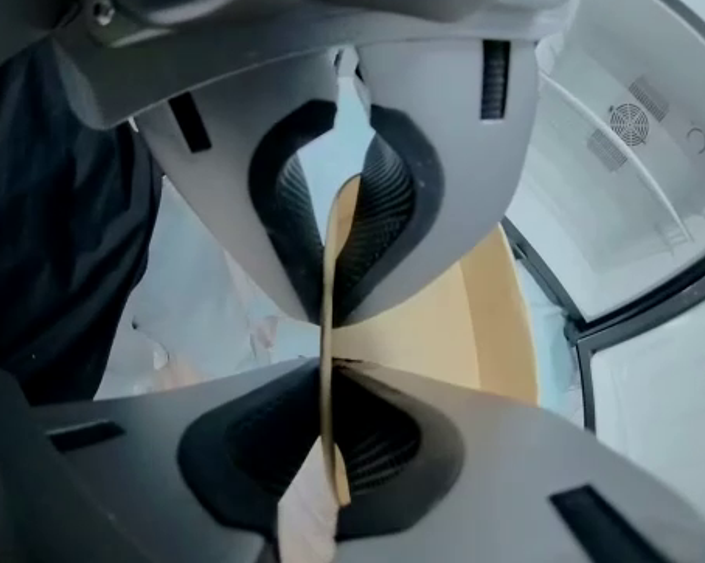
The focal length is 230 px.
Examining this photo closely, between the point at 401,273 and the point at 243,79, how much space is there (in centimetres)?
8.3

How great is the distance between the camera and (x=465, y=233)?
0.079m

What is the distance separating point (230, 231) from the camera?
2.76 inches

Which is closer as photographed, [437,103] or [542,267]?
[437,103]

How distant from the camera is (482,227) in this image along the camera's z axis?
0.077m

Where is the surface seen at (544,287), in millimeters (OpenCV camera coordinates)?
(362, 23, 388)

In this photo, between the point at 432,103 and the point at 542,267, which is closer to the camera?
the point at 432,103

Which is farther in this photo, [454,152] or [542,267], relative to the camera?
[542,267]

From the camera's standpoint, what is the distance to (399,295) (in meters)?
0.106

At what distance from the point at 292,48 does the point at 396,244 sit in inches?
2.57

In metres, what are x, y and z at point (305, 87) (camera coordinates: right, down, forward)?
(-0.010, -0.042, 0.040)

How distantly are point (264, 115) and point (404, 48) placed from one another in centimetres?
3.5

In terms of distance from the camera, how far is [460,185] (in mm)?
63

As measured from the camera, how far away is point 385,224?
85mm

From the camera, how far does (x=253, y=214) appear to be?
0.214ft

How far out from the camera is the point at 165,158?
0.046 m

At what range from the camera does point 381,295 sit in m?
0.104

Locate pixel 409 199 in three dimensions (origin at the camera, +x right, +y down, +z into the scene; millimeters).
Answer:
(19, -26, 72)

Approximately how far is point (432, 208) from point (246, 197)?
0.056m

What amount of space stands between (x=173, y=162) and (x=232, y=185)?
0.060 ft

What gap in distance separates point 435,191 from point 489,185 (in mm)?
18
